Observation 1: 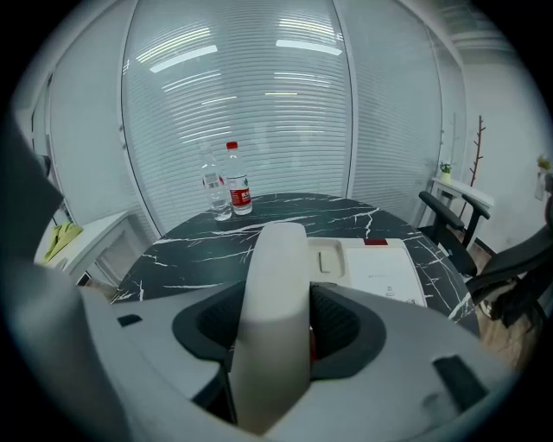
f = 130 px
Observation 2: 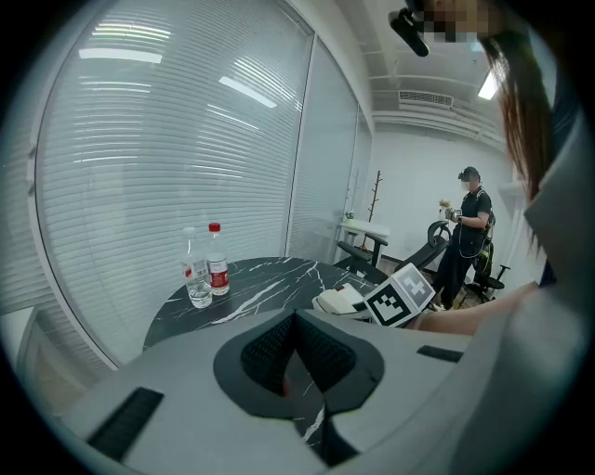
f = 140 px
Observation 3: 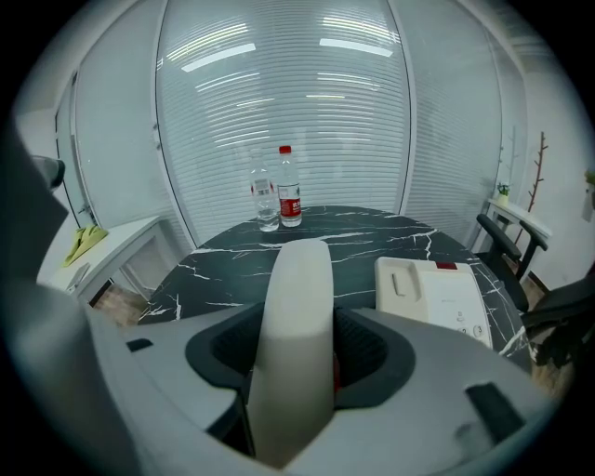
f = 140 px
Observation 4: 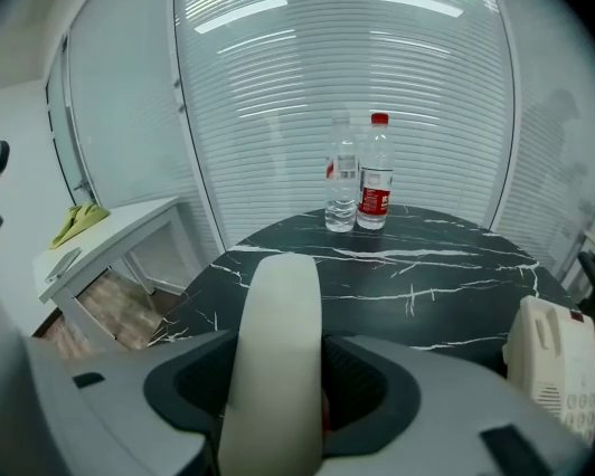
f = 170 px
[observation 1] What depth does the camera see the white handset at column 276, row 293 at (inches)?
Roughly 3.7 inches.
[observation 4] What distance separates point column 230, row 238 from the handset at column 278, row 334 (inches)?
26.9 inches or so.
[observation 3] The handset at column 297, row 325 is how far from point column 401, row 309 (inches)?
Close to 4.5 inches.
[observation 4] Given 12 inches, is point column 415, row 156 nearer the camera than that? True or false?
false
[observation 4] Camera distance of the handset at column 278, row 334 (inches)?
I'd say 3.8 inches.
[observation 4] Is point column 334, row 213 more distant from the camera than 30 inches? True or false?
false
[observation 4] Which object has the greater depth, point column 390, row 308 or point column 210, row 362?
I'd go with point column 390, row 308.
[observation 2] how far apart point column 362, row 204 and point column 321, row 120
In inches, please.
About 81.5 inches.
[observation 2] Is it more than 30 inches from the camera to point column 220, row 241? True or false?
false
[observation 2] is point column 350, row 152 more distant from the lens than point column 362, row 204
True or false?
false
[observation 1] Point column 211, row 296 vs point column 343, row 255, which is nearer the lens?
Point column 211, row 296 is in front.
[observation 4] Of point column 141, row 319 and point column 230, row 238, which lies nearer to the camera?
The nearer one is point column 230, row 238.
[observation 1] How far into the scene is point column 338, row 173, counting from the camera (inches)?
About 23.9 inches.
